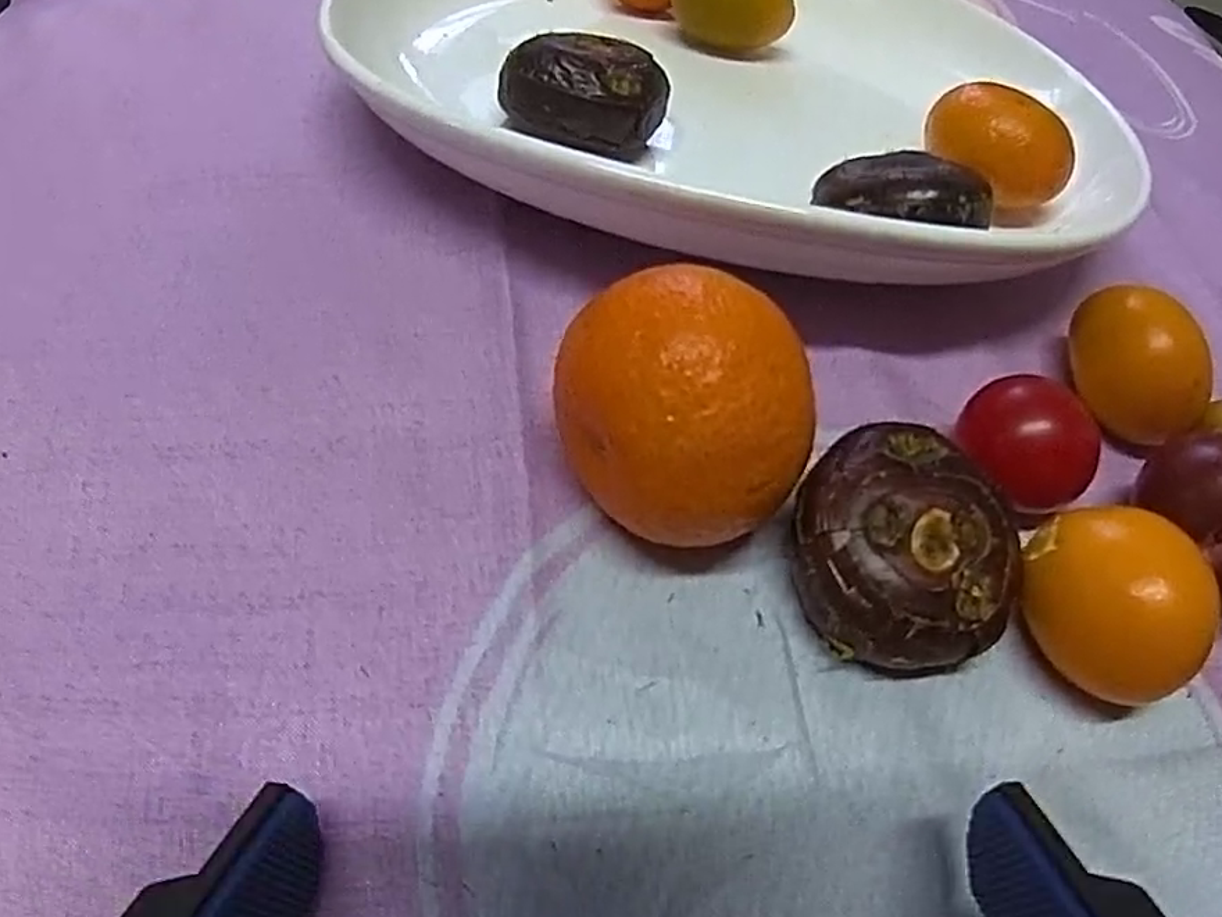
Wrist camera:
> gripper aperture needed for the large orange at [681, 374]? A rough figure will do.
4 centimetres.
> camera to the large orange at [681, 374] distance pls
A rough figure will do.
12 centimetres.
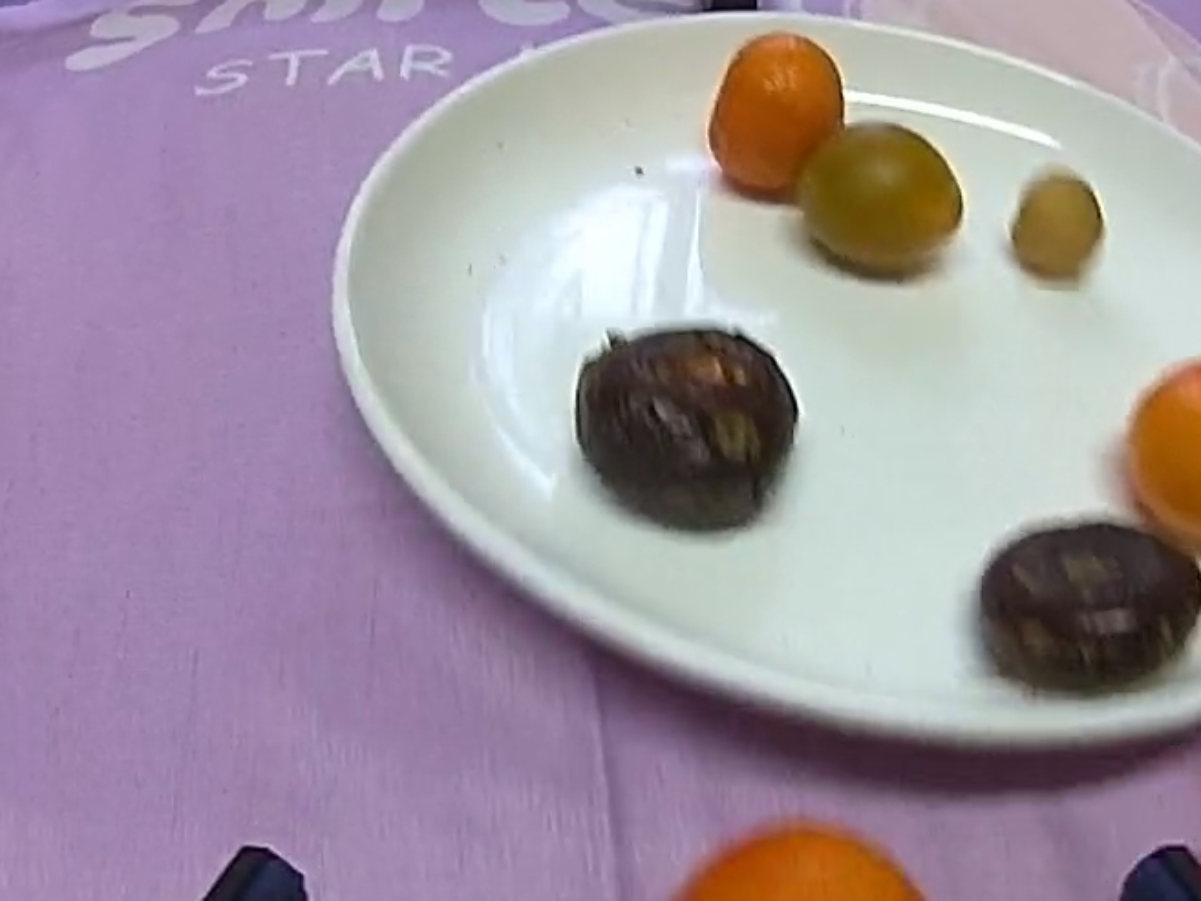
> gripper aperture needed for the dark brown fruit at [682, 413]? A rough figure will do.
4 centimetres.
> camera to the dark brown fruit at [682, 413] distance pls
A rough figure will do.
21 centimetres.
